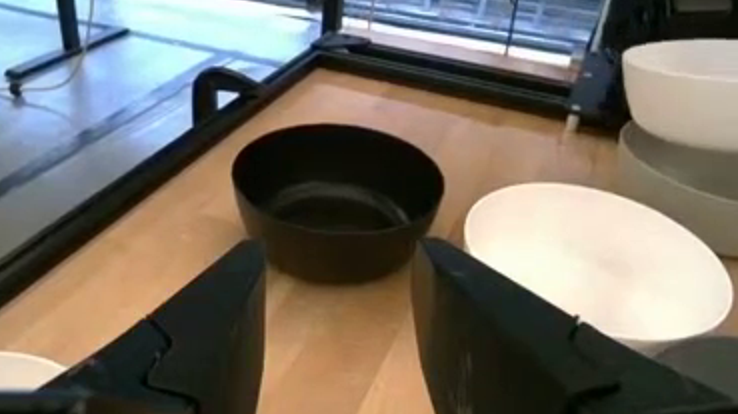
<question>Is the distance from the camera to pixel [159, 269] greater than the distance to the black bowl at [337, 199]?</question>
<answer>Nope</answer>
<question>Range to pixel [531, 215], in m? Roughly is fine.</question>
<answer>Around 0.49m.</answer>
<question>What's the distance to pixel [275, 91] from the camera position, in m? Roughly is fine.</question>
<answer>About 0.71m from the camera.</answer>
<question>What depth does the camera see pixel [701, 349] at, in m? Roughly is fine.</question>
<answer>It's about 0.37m away.</answer>
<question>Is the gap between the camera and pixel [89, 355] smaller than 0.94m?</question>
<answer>Yep</answer>
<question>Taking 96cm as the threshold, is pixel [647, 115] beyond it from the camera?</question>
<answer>Nope</answer>
